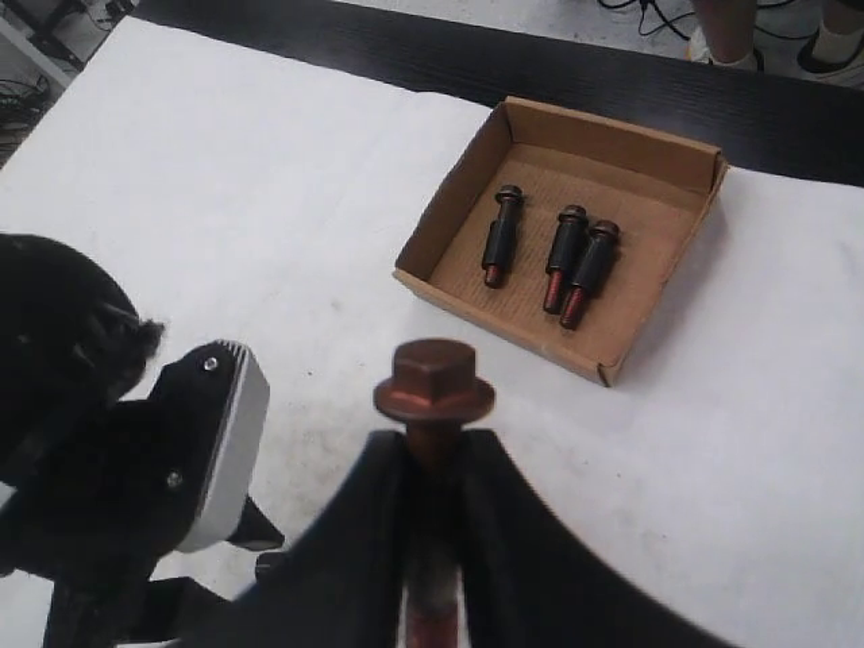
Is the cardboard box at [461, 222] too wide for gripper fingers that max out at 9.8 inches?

nope

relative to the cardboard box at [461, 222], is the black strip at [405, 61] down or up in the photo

up

